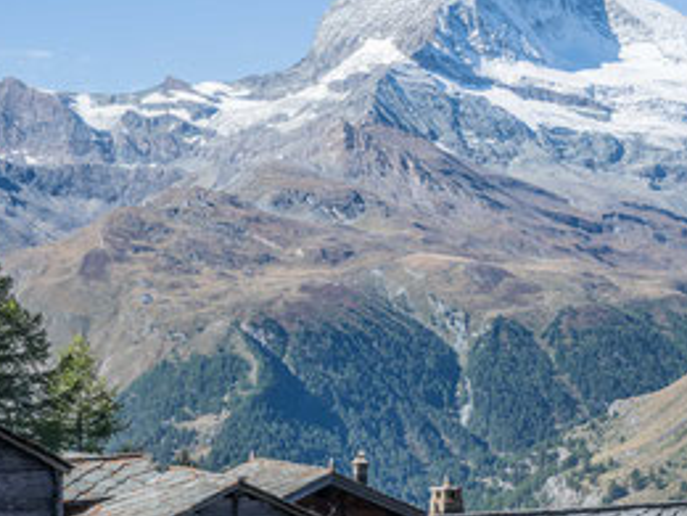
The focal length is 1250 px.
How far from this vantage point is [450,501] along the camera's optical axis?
40.4 m

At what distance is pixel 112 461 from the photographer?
5075cm

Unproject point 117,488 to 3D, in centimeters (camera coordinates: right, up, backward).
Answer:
(-831, -852, -4691)

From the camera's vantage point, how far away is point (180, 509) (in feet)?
133

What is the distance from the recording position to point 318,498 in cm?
4661

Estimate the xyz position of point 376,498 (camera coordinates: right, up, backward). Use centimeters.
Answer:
(126, -906, -4697)

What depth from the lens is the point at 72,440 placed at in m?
75.3

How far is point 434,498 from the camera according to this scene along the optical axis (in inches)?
1562

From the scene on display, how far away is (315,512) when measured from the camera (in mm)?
45916

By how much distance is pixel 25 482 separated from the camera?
128ft

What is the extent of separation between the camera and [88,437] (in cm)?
7783
